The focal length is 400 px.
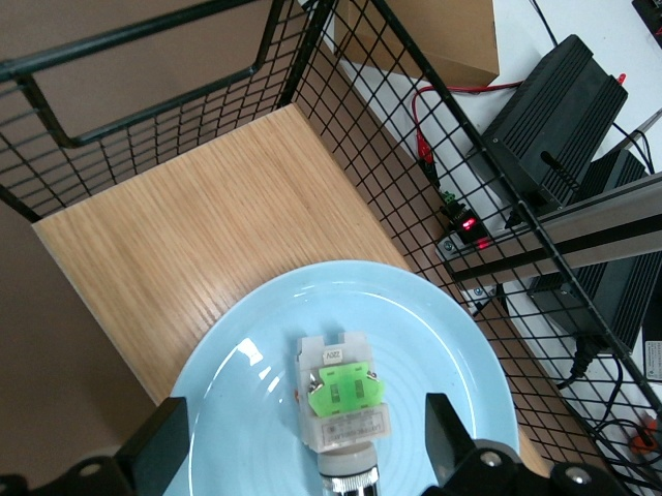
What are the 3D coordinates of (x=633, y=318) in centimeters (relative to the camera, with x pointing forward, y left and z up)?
(45.7, -34.5, -7.6)

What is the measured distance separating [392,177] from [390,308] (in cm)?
20.8

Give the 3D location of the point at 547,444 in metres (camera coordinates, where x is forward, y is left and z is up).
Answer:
(0.445, -0.239, -0.216)

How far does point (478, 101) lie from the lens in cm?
52.3

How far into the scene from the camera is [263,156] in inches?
8.94

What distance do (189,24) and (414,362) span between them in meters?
0.392

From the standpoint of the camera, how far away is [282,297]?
20.2 centimetres

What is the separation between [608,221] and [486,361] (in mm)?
132

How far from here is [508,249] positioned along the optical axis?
0.346 metres

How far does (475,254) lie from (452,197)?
0.327 ft

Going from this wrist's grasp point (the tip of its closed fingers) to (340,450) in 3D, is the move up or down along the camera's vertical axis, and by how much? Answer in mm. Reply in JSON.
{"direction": "down", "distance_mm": 24}

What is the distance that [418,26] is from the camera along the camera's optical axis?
45.5 centimetres

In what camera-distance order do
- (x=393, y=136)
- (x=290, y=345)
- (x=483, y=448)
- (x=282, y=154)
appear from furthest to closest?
1. (x=393, y=136)
2. (x=282, y=154)
3. (x=290, y=345)
4. (x=483, y=448)

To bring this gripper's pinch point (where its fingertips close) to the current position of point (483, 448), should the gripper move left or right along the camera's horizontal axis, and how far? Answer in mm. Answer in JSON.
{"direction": "right", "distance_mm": 52}

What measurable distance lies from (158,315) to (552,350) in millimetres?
451

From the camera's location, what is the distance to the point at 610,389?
0.484 meters

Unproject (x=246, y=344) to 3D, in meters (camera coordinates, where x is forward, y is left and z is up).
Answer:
(0.197, 0.043, -0.045)

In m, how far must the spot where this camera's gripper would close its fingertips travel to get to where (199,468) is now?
0.061

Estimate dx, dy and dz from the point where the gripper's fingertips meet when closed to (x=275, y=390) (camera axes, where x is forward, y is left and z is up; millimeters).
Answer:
(34, 19, -6)

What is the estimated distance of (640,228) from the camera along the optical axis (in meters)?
0.250

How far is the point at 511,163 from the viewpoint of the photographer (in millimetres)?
451

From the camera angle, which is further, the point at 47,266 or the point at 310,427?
the point at 47,266

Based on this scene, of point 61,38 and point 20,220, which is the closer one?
point 20,220

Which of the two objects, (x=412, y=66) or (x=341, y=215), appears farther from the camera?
(x=412, y=66)

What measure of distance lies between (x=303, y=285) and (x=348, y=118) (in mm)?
291

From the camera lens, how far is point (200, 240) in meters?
0.207

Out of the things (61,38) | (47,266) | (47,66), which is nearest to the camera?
(47,66)
